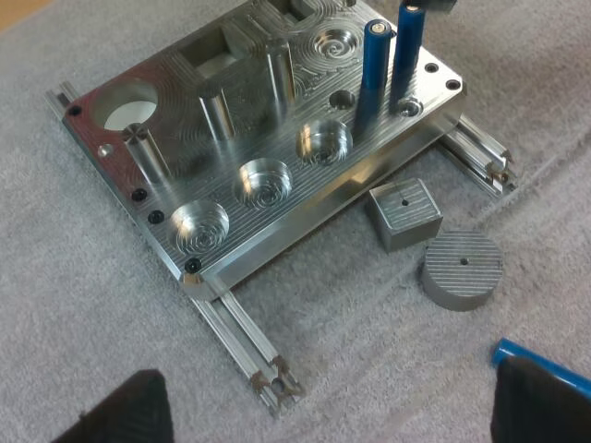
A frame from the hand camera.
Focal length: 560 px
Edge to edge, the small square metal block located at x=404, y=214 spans 4.4 cm.
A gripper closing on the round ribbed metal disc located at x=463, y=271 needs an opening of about 5.0 cm.
